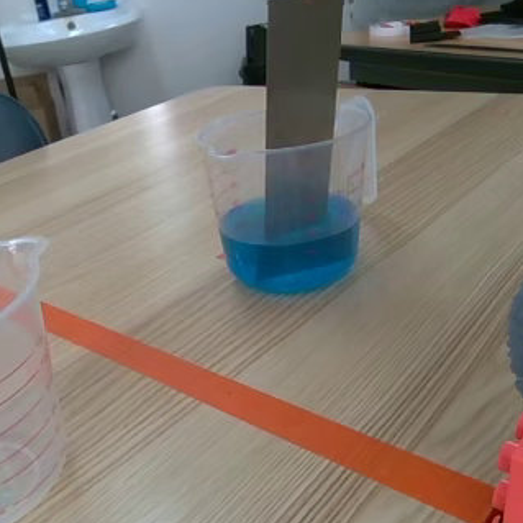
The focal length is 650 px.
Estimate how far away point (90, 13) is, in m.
2.57
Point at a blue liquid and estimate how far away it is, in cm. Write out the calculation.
Pixel: (309, 259)
Endpoints: (224, 249), (357, 240)
Apparent size = √((357 - 224)² + (249 - 240)²) = 133 px
True size ≈ 7.3 cm
Distance = focal length × true size / apparent size = 650 × 7.3 / 133 = 35.7 cm
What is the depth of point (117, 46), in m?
2.51
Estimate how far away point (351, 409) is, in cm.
26.8
